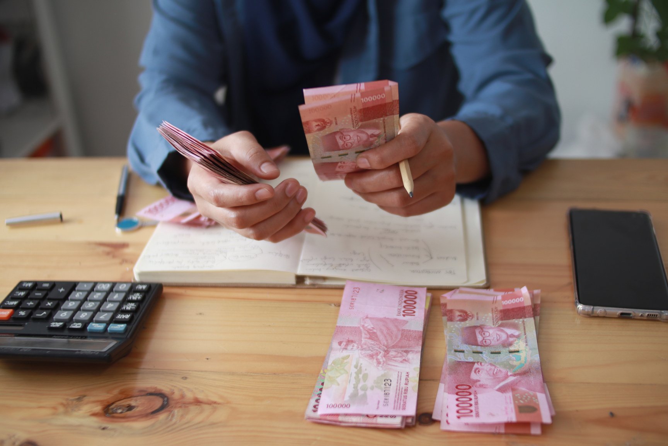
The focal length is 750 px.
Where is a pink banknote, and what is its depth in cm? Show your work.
Pixel: (444, 375)
Edges: (481, 289), (483, 431)
Apparent span = sqrt((483 - 481)^2 + (431 - 289)^2) = 142 px
True span: about 11.1 cm
Distance from the camera = focal length * true span / apparent span = 750 * 11.1 / 142 = 58.6 cm
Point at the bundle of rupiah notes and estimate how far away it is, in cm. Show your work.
Pixel: (373, 358)
Edges: (349, 425), (397, 286)
Apparent span = sqrt((397 - 349)^2 + (425 - 286)^2) = 147 px
True span: about 12.7 cm
Distance from the camera = focal length * true span / apparent span = 750 * 12.7 / 147 = 64.8 cm
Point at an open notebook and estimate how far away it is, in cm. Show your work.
Pixel: (332, 254)
Edges: (140, 257), (481, 239)
Apparent span = sqrt((481 - 140)^2 + (257 - 239)^2) = 341 px
True span: about 35.8 cm
Distance from the camera = focal length * true span / apparent span = 750 * 35.8 / 341 = 78.7 cm
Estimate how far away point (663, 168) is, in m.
0.94
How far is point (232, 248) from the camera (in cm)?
79.1
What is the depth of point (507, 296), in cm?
70.7
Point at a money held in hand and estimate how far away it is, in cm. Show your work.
Pixel: (347, 123)
Edges: (311, 154), (397, 84)
Apparent span = sqrt((397 - 311)^2 + (154 - 84)^2) = 111 px
True span: about 9.8 cm
Distance from the camera = focal length * true span / apparent span = 750 * 9.8 / 111 = 66.2 cm
